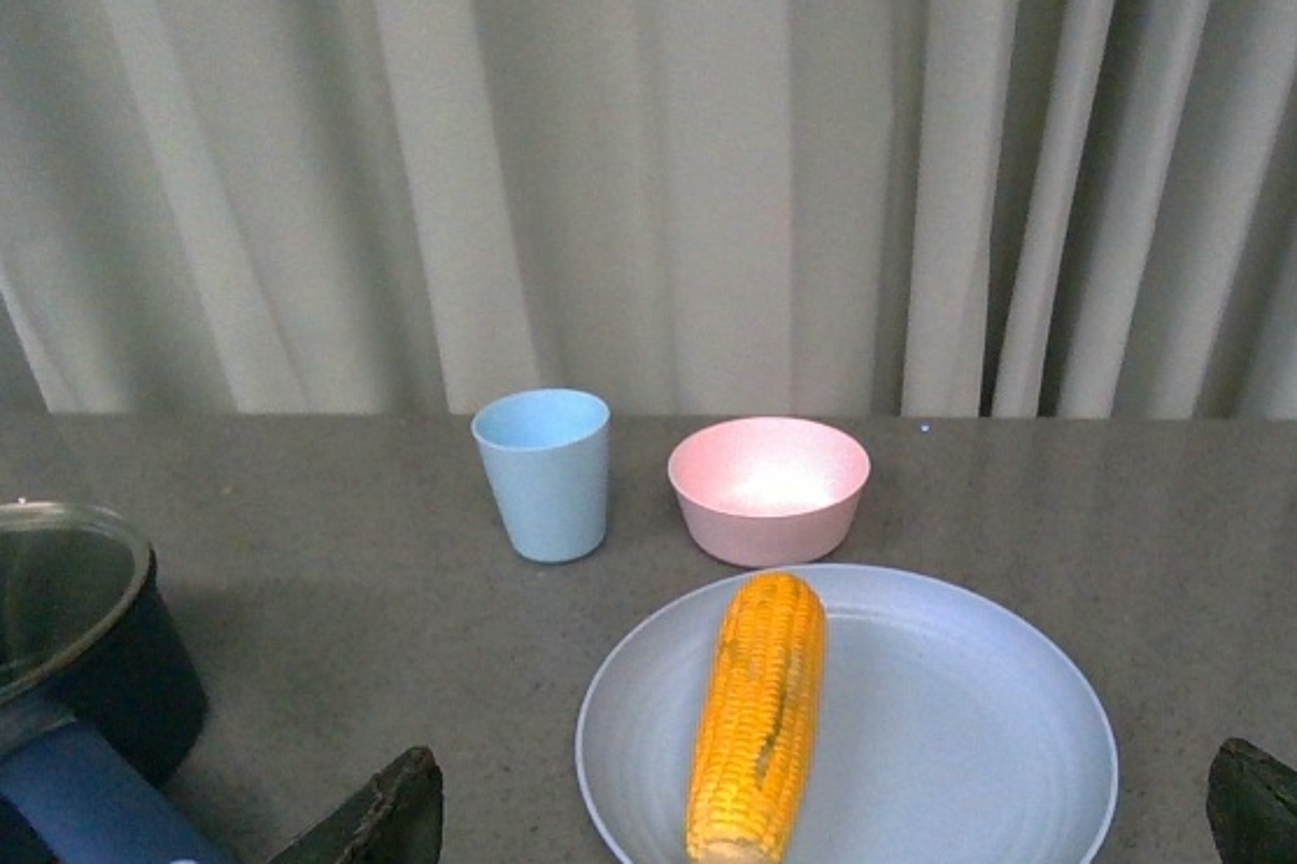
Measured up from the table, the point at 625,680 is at 2 cm.
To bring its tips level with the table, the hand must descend 23 cm.
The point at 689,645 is 2 cm above the table.
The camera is 30 cm above the table.
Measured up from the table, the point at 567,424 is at 7 cm.
